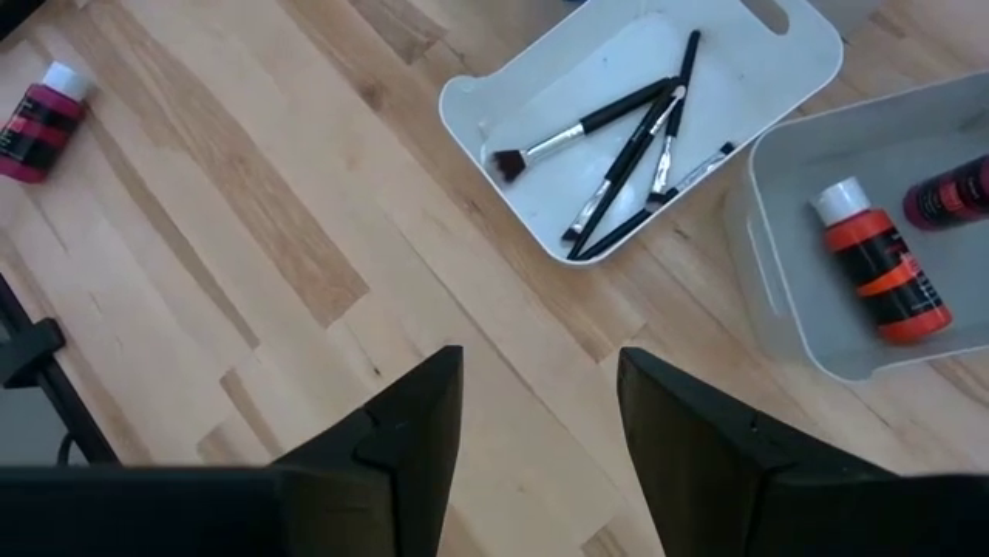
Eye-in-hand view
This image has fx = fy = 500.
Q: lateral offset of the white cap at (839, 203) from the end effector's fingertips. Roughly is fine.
Right 8 in.
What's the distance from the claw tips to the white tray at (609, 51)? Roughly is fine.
13 in.
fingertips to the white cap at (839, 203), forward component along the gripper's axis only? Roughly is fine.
8 in.
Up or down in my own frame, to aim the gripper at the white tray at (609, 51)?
Up.
